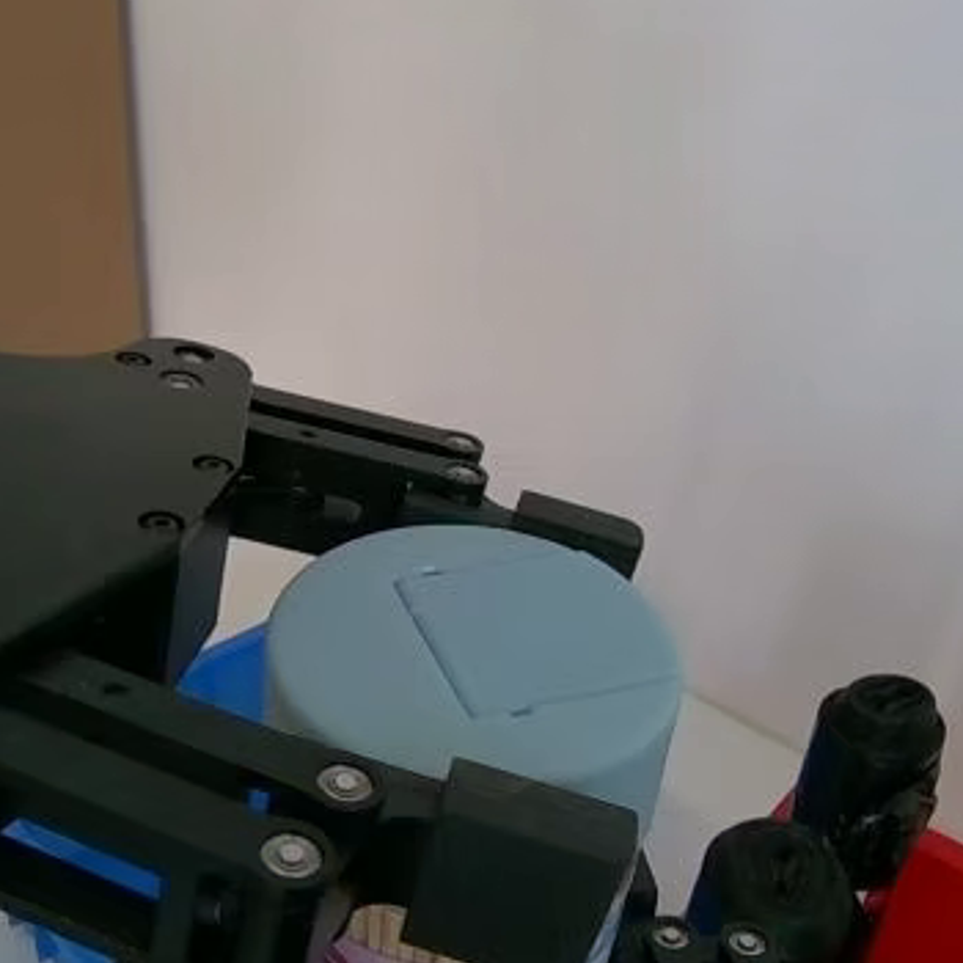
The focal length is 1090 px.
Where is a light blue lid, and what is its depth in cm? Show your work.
Position in the image: (422, 645)
Edges: (276, 606), (677, 704)
Span in pixels = sqrt((677 - 276)^2 + (704 - 606)^2) = 413 px
True span ≈ 4.5 cm
Distance from the camera = focal length * true span / span in pixels = 1090 * 4.5 / 413 = 11.9 cm
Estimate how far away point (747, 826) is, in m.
0.284
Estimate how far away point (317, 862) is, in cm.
10.2
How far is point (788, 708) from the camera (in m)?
0.564
